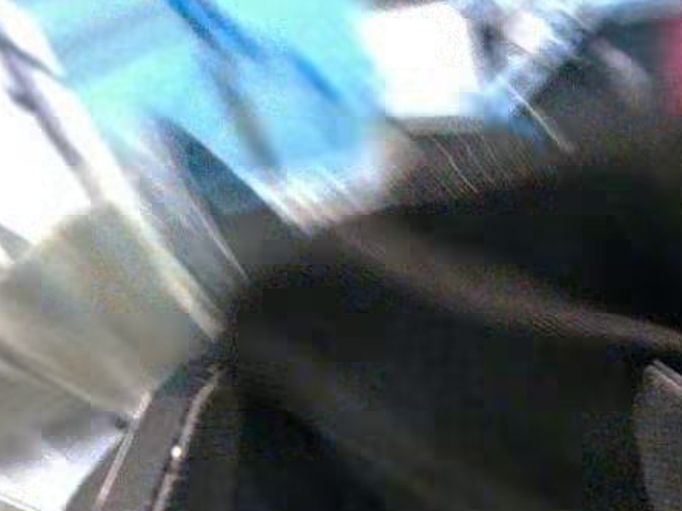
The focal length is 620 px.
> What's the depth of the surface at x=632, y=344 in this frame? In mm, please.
90
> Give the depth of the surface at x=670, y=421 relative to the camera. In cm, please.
7.8
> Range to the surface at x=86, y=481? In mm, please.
76
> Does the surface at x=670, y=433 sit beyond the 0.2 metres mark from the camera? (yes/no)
No
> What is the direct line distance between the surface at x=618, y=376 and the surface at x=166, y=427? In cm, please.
6.7
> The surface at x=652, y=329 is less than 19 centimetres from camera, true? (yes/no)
Yes
